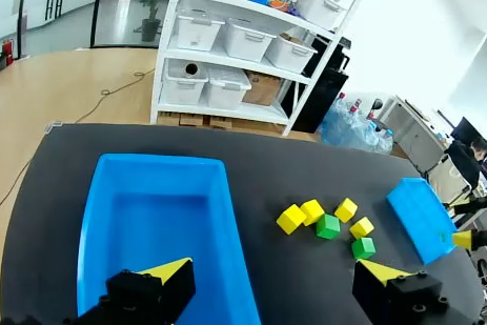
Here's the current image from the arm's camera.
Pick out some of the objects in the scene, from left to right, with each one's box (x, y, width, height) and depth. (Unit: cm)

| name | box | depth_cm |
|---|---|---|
| white metal shelf | [158, 96, 130, 29] | 177.6 |
| clear plastic storage bin | [161, 60, 47, 45] | 127.1 |
| white metal shelf | [165, 35, 145, 49] | 118.0 |
| clear plastic storage bin | [177, 9, 48, 43] | 104.6 |
| clear plastic storage bin | [205, 65, 46, 44] | 139.5 |
| clear plastic storage bin | [225, 18, 51, 44] | 117.8 |
| cardboard box | [242, 70, 39, 36] | 164.9 |
| clear plastic storage bin | [266, 37, 52, 37] | 133.5 |
| yellow cube | [277, 204, 29, 31] | 33.2 |
| yellow cube | [300, 199, 25, 27] | 36.4 |
| green cube | [317, 214, 23, 26] | 35.4 |
| yellow cube | [334, 198, 24, 25] | 39.9 |
| yellow cube | [349, 217, 25, 23] | 38.3 |
| green cube | [351, 237, 25, 22] | 35.0 |
| small blue tray | [387, 178, 69, 87] | 44.6 |

